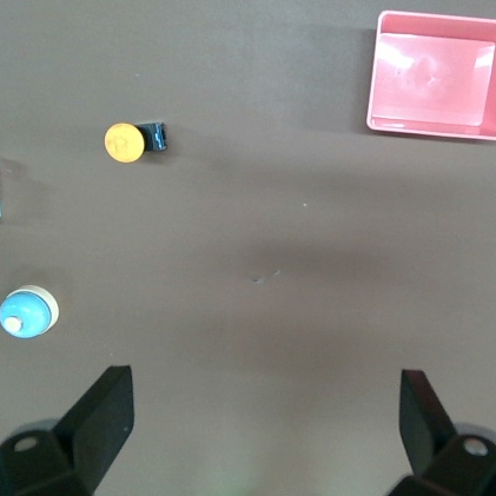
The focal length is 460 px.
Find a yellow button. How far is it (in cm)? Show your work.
Location: (124, 139)
Opposite edges: (105, 142), (144, 142)
Apparent size = 144 − 105 = 39 px
Physical size ≈ 3.9 cm
Depth = focal length × physical size ÷ apparent size = 460 × 3.9 ÷ 39 = 46.0 cm
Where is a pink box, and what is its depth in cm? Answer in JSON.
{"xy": [448, 74], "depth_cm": 49.6}
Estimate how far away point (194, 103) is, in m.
0.51
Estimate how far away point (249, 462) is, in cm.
63.5
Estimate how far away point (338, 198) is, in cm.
53.6
